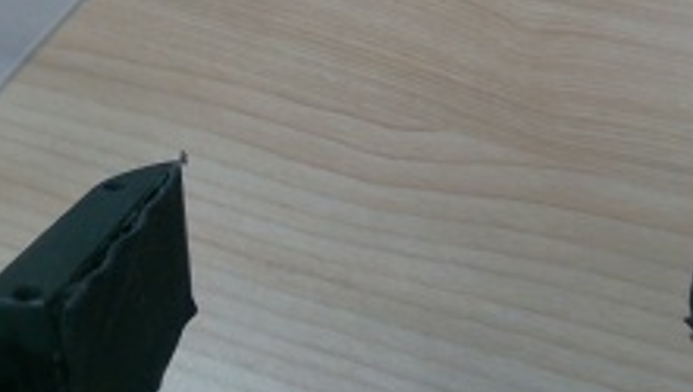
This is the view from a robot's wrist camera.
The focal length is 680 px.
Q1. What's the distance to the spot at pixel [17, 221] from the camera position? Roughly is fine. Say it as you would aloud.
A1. one hundred seventy millimetres

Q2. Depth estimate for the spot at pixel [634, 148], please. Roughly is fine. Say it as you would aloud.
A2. one hundred seventy-seven millimetres

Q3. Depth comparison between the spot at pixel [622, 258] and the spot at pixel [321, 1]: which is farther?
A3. the spot at pixel [321, 1]

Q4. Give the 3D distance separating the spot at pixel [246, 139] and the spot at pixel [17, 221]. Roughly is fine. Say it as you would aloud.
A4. fifty-eight millimetres

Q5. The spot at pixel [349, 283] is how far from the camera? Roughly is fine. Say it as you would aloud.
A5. one hundred fifty-eight millimetres

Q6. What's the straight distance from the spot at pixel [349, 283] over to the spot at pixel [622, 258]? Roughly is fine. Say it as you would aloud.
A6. sixty-five millimetres

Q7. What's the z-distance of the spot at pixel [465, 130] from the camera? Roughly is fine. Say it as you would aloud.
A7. one hundred eighty-two millimetres

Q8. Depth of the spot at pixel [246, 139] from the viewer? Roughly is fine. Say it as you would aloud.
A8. one hundred eighty-two millimetres

